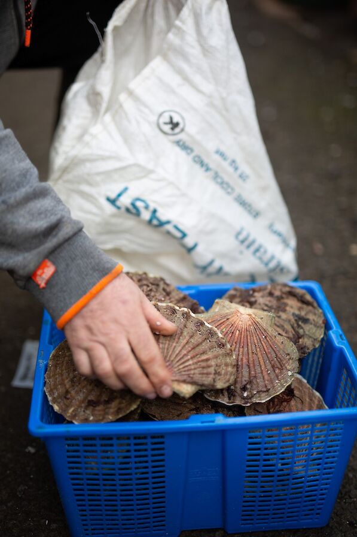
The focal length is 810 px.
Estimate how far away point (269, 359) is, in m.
0.960
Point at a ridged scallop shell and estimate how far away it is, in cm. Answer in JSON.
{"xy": [253, 356], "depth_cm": 96.2}
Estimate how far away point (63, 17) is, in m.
1.151
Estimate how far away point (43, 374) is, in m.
0.950
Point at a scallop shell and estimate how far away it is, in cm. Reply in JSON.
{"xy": [186, 407], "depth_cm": 93.0}
